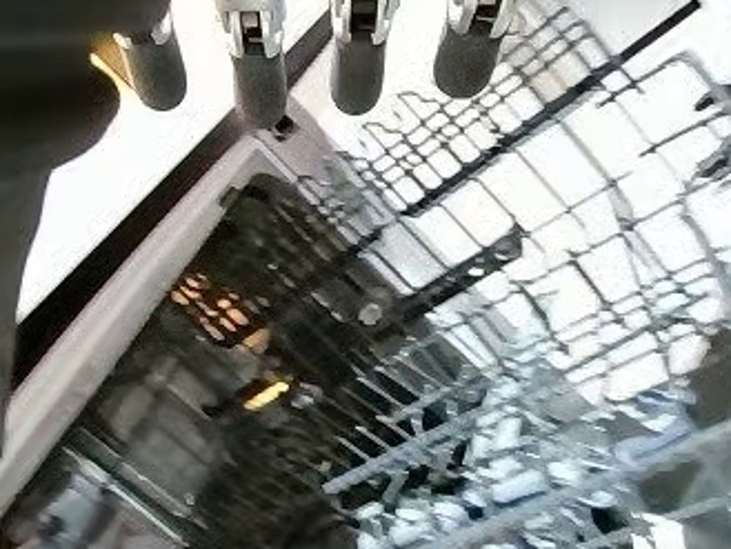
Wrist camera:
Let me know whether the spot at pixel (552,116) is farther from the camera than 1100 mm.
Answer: No.
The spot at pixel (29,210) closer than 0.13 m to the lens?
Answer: Yes.
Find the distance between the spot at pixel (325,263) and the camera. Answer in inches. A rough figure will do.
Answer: That's 24 in.
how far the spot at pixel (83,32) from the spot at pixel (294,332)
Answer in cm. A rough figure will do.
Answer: Roughly 59 cm in a straight line.
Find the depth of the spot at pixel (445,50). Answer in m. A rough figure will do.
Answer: That's 0.17 m.
